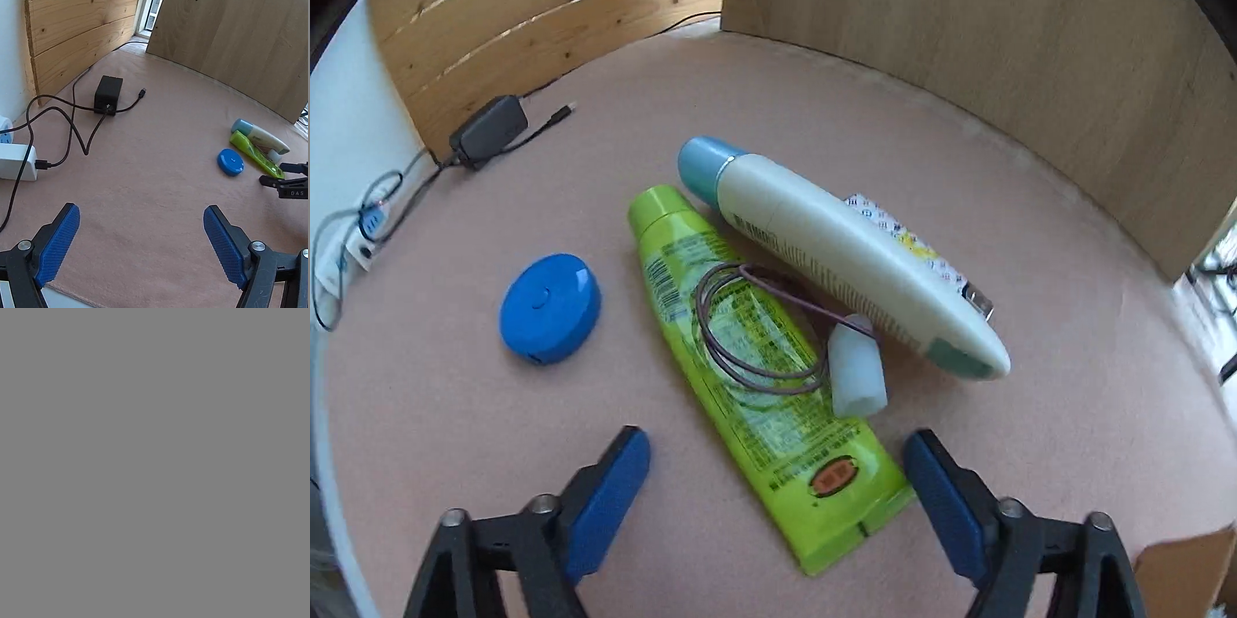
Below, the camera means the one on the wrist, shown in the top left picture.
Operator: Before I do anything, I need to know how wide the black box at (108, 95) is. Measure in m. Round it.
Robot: 0.04 m
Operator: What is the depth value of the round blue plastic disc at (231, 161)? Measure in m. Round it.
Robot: 0.30 m
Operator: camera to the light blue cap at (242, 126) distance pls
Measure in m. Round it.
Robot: 0.34 m
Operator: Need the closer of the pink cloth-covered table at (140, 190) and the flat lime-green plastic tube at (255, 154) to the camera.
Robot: the pink cloth-covered table
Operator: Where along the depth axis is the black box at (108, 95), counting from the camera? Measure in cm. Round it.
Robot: 29 cm
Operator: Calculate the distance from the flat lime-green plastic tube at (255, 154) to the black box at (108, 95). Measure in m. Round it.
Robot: 0.29 m
